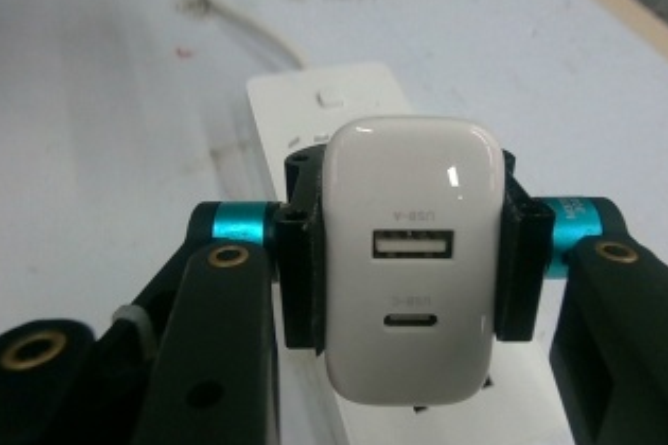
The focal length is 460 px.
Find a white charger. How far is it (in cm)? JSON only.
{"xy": [412, 187], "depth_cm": 8.9}
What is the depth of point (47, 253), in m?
0.217
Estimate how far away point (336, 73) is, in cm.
26.8
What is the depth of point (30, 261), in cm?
21.3
